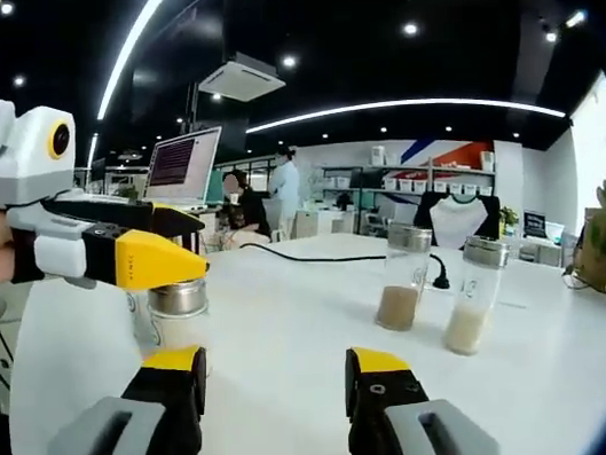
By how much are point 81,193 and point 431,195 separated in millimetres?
1329

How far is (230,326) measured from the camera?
25.4 centimetres

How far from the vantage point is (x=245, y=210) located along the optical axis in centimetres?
231.7

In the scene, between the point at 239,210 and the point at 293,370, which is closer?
the point at 293,370

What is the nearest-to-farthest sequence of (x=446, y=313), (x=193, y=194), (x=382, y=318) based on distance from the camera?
1. (x=382, y=318)
2. (x=446, y=313)
3. (x=193, y=194)

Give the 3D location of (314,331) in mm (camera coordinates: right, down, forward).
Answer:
(15, 118, 258)

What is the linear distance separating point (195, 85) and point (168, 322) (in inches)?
34.40

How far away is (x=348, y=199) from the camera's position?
5.398 metres

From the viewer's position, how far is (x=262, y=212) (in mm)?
2402

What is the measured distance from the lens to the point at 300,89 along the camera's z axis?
373.9cm

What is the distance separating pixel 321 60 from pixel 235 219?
99.10 inches

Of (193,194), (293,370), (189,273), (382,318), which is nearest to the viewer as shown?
(189,273)

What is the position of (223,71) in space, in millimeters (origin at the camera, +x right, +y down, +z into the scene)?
(-920, -1985, 2479)

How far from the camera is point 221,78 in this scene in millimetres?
2643

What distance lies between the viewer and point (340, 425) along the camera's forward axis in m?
0.123

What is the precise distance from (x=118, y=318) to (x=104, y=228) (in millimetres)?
210

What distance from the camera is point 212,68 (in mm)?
495

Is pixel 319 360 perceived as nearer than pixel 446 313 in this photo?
Yes

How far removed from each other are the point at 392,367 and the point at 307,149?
602.3cm

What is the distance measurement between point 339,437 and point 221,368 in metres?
0.117

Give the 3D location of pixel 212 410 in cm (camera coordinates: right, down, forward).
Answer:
(-6.0, 12.8, 12.5)

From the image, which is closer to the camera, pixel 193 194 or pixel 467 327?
pixel 467 327

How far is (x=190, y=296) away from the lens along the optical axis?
0.479ft
